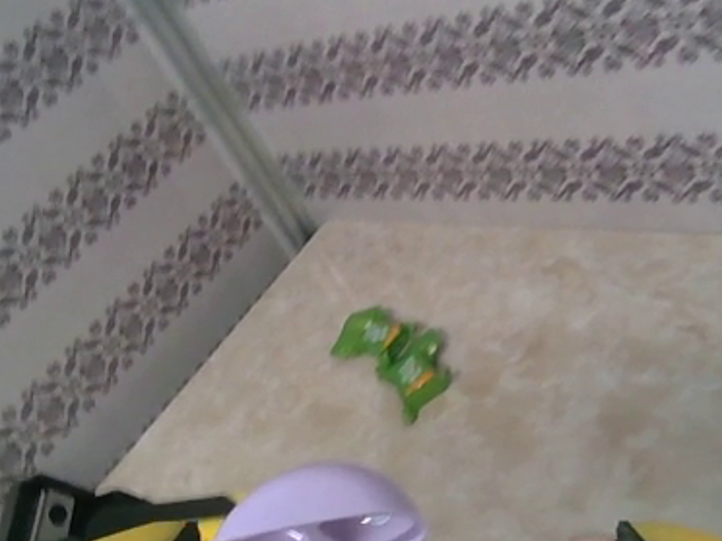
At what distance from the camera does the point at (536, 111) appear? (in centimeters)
Depth: 66.9 cm.
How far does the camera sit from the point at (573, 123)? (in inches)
The depth is 25.8 in.
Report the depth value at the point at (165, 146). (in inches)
Close to 34.7 in.
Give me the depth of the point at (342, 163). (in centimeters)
Estimated at 88.5 cm.
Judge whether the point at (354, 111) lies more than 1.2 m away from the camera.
no
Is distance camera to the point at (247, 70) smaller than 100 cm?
yes
